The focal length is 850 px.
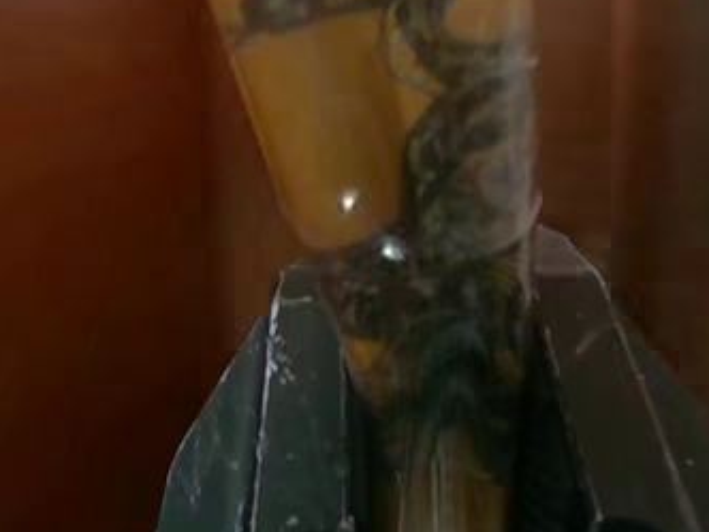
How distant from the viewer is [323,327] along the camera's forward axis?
7.3 cm

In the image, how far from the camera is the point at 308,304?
7.5 cm

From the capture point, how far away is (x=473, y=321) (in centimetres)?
6.6

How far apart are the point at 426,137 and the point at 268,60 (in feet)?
0.042

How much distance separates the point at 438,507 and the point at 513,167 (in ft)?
0.099

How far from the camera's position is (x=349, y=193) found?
62 mm

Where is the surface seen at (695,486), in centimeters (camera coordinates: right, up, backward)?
(2.4, -1.6, -6.1)

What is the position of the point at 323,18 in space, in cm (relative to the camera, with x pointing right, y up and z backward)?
(-0.2, 1.8, -5.9)

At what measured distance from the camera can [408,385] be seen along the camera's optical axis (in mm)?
68

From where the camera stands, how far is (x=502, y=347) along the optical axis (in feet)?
0.223

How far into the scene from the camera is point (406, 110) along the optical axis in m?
0.060

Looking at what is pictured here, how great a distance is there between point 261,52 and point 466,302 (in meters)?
0.024

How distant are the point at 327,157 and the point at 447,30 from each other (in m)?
0.012

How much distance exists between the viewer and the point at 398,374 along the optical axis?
0.222 feet

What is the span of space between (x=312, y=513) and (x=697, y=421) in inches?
1.18

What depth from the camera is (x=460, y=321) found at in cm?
6.6

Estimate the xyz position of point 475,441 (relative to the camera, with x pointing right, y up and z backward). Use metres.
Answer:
(0.010, -0.014, -0.071)
